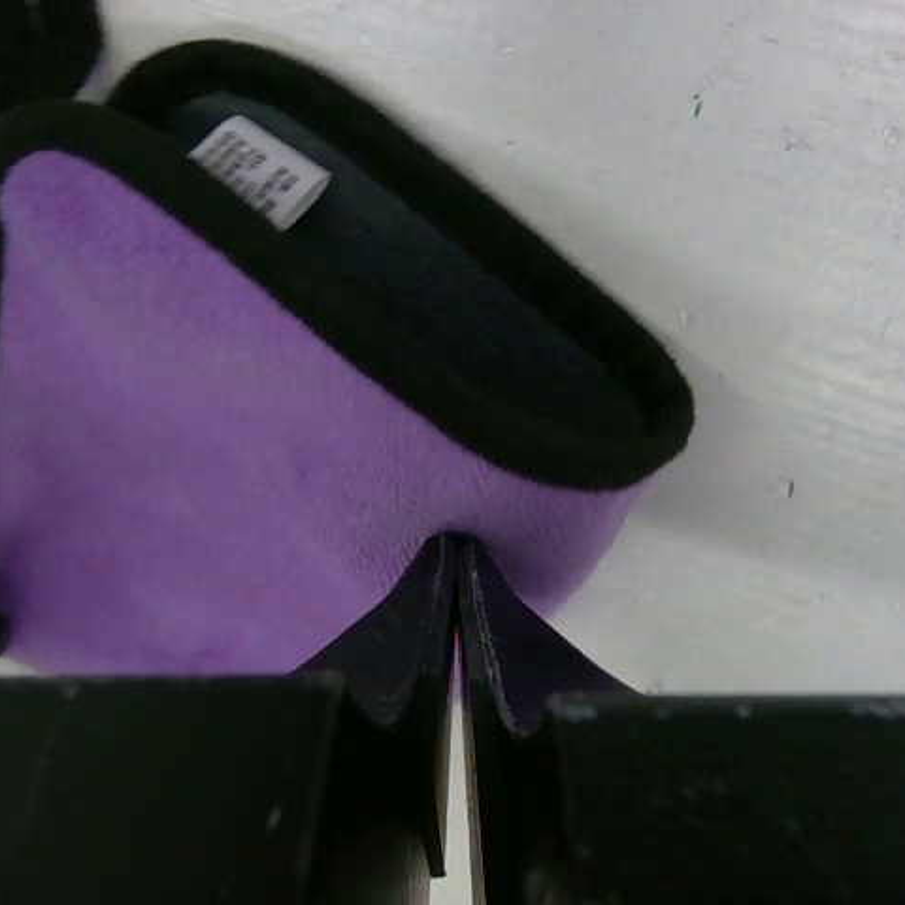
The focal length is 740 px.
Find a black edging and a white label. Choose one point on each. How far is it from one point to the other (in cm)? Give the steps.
Black edging: at (532, 447), depth: about 12.0 cm
White label: at (278, 180), depth: about 13.8 cm
Difference in the image plane: about 6.8 cm
Depth difference = 13.8 - 12.0 = 1.8 cm
Distance = sqrt(difference in the image plane^2 + depth difference^2) = sqrt(6.8^2 + 1.8^2) = 7.0 cm
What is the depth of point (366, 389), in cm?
12.8
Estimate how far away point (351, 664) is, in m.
0.083
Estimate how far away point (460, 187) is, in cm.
13.6
